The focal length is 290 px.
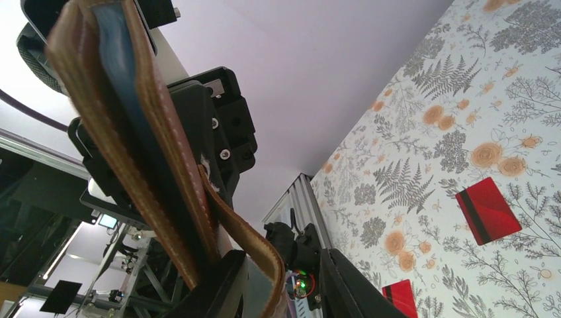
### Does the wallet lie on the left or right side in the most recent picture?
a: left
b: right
a

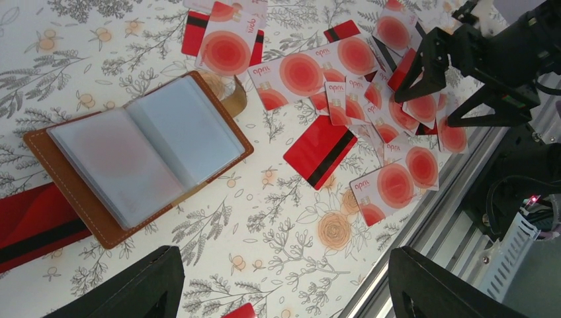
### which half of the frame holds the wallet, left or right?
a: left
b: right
a

